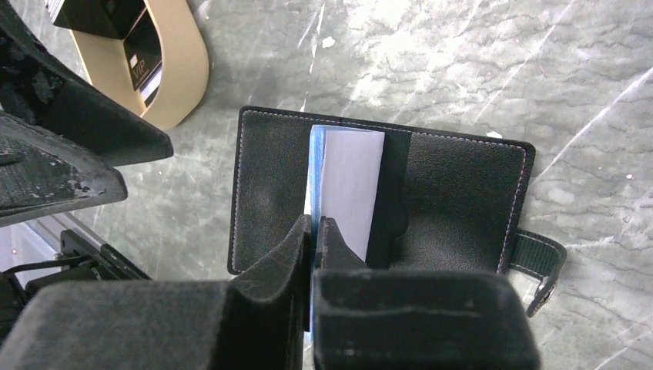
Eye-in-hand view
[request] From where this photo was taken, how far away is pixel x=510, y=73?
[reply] 15.7 centimeters
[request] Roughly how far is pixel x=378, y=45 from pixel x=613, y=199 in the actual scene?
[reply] 13.6 centimeters
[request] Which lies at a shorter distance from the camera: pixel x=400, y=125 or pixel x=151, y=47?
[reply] pixel x=400, y=125
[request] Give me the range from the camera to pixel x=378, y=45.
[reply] 18.9 centimeters
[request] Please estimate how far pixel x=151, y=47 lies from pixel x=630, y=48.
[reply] 31.9 centimeters
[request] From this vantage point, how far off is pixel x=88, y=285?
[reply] 3.4 centimeters
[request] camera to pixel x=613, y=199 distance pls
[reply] 14.4 centimeters
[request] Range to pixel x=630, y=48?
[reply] 13.5 centimeters
